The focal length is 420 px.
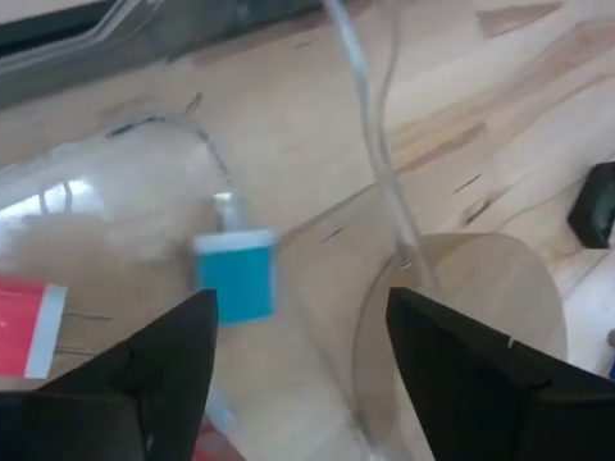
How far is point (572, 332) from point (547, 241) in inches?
2.96

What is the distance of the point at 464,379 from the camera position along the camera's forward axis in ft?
0.249

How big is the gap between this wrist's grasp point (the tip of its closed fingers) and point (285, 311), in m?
0.096

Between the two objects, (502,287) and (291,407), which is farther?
(502,287)

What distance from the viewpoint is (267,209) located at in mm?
200

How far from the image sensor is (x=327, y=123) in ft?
0.723

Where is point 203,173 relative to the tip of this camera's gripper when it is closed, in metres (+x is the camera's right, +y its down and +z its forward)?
(-0.047, -0.046, 0.074)

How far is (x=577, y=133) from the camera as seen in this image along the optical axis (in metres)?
0.346

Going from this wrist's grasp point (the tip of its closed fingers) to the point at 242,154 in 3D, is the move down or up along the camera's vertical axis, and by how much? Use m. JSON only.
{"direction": "up", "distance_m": 0.056}

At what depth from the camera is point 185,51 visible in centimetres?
18.0

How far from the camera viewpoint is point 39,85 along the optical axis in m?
0.149

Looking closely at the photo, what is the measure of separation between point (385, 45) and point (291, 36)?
0.062m

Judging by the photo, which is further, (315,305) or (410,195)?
(410,195)

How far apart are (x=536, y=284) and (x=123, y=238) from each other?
0.229 meters

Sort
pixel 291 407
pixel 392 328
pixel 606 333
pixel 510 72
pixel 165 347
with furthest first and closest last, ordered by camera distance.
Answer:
pixel 606 333
pixel 510 72
pixel 291 407
pixel 392 328
pixel 165 347

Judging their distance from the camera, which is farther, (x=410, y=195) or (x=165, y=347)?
(x=410, y=195)

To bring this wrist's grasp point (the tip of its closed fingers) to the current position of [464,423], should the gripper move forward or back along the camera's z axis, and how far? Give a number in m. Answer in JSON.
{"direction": "back", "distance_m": 0.034}

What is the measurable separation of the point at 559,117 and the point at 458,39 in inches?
4.59

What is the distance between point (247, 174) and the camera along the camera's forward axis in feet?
0.640

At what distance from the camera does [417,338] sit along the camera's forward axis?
0.092 m

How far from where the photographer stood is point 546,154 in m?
0.322

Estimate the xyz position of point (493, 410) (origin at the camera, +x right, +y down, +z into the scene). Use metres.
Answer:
(0.029, 0.029, 0.068)

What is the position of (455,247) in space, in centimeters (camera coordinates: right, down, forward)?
(7.6, 0.9, 22.2)

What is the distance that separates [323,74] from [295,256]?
0.097 metres

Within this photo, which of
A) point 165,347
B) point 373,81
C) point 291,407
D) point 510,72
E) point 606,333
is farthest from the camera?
point 606,333

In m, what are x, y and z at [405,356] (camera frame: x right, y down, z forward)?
(0.022, 0.029, 0.098)

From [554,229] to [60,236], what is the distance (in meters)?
0.328
